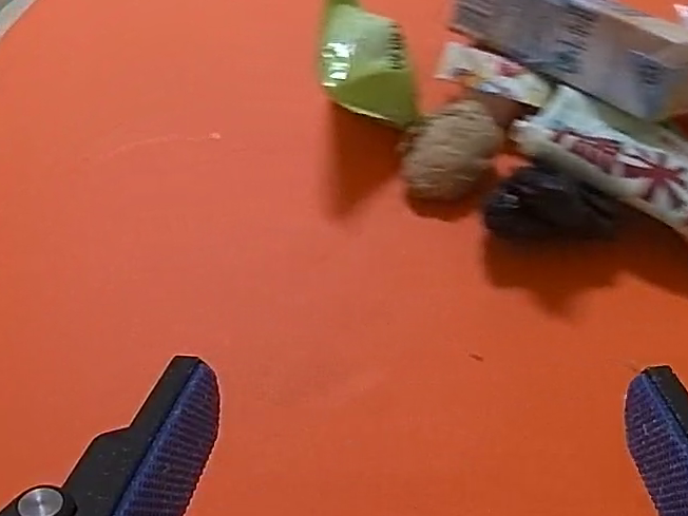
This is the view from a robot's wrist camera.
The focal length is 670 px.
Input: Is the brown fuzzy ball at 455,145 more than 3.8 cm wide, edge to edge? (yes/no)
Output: Yes
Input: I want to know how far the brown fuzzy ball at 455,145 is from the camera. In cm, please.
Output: 30.5 cm
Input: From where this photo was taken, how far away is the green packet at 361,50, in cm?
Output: 30.9 cm
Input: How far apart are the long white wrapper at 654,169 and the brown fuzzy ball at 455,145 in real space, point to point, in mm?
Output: 93 mm
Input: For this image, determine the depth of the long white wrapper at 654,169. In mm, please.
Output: 297 mm
